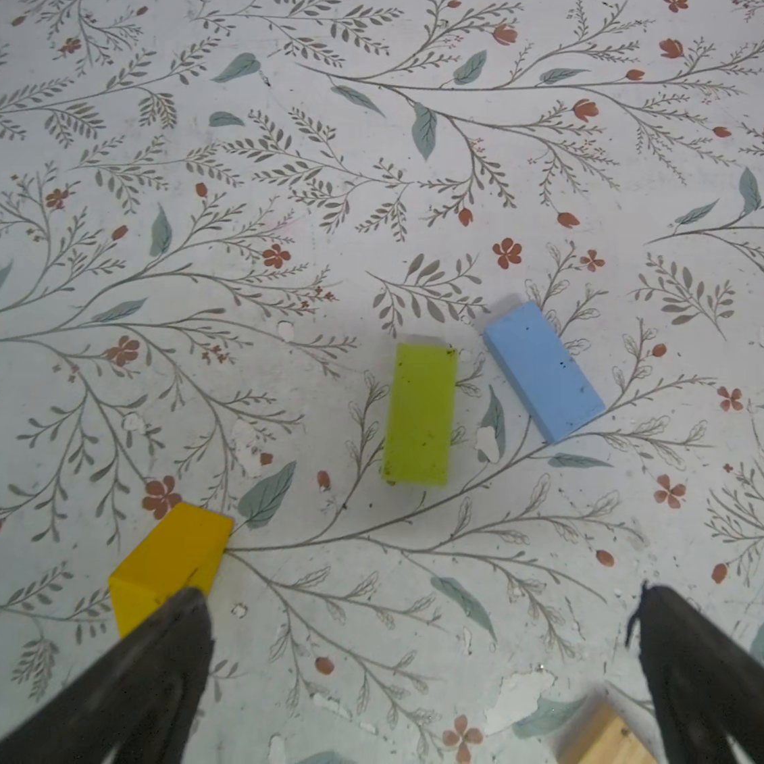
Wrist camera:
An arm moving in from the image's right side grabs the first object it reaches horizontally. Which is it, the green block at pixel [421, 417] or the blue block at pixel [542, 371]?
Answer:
the blue block
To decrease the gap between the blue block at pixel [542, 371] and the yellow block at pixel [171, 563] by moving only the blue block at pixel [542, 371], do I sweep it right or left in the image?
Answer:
left
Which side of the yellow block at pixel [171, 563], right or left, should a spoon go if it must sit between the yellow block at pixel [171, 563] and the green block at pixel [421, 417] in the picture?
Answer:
right
